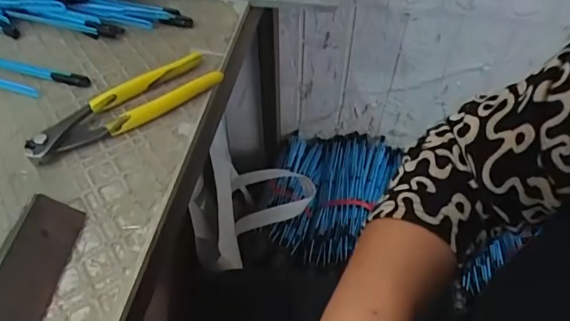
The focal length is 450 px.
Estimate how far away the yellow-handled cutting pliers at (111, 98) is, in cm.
37.4
